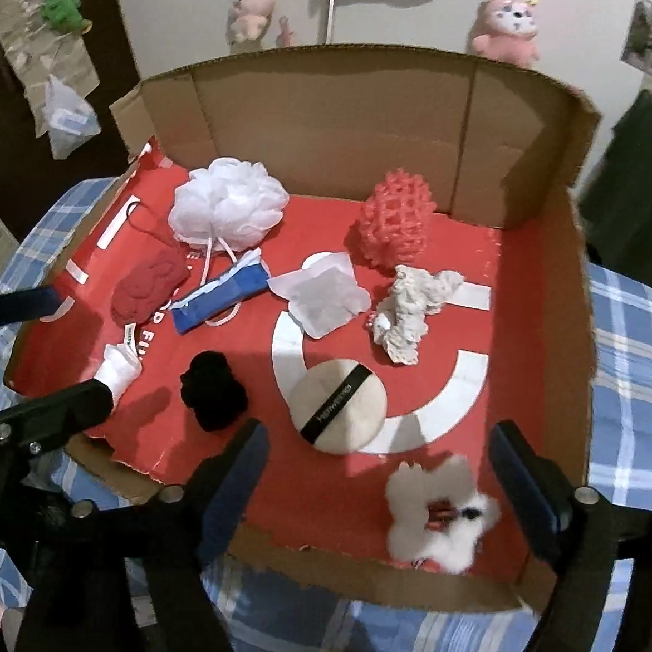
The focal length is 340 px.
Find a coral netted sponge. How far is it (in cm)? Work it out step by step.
Position in the image: (397, 217)
Edge pixels: (362, 205), (427, 235)
Apparent span = sqrt((427 - 362)**2 + (235 - 205)**2) = 72 px
Physical span ~ 4.5 cm
Distance = focal length * physical span / apparent span = 340 * 4.5 / 72 = 21.2 cm
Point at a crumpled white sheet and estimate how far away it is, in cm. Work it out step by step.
Position in the image: (324, 302)
Edge pixels: (288, 312), (354, 276)
Apparent span = sqrt((354 - 288)**2 + (312 - 276)**2) = 75 px
Physical span ~ 5.0 cm
Distance = focal length * physical span / apparent span = 340 * 5.0 / 75 = 22.7 cm
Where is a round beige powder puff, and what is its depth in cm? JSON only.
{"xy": [338, 403], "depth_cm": 18.4}
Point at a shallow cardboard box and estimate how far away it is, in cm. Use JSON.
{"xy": [579, 324], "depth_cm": 14.4}
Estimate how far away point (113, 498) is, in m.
0.157
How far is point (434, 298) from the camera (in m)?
0.202
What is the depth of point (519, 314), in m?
0.214
